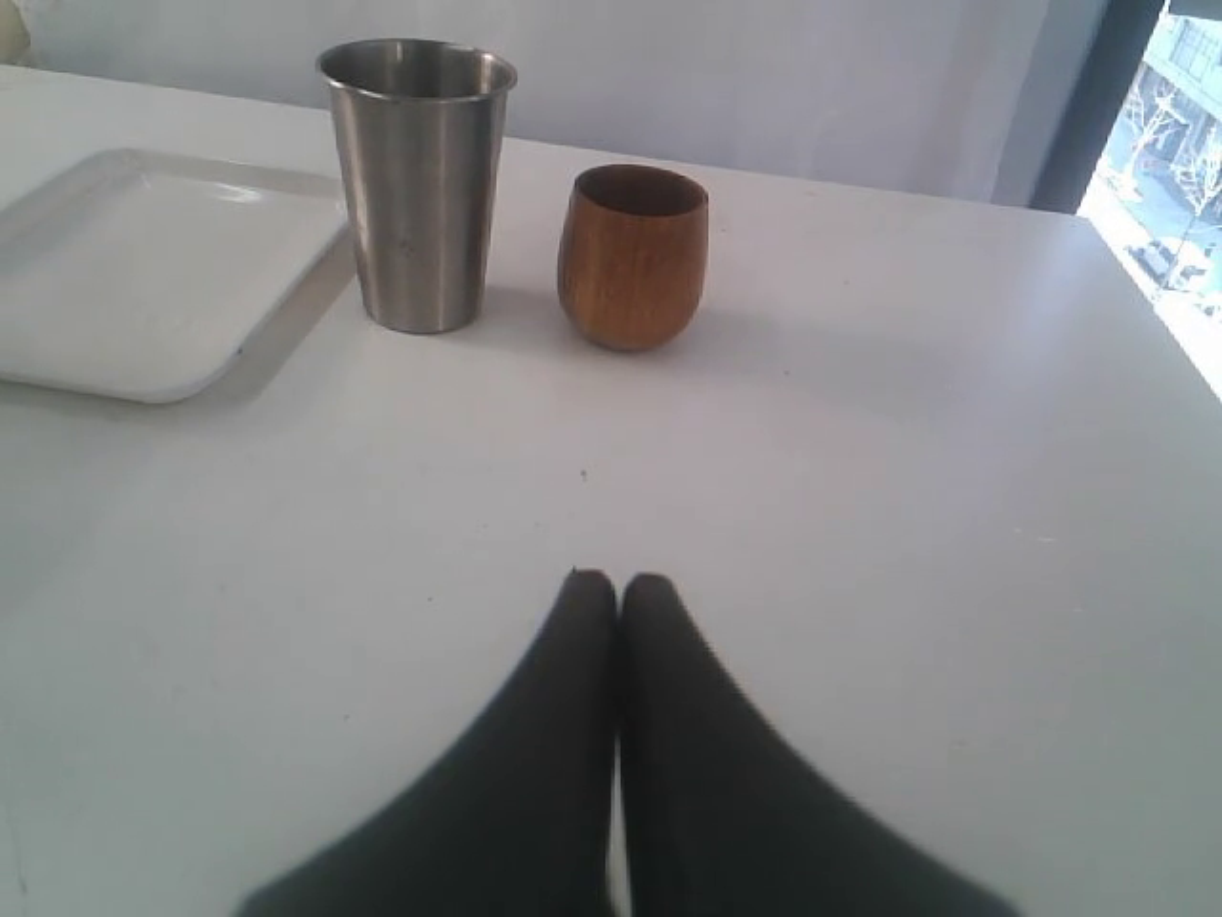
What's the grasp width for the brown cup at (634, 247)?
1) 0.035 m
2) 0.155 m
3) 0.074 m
3
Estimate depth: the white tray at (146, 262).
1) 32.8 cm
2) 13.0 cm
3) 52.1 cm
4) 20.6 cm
3
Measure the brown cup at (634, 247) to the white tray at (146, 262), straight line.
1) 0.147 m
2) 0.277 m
2
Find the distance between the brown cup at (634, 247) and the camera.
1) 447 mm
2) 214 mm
1
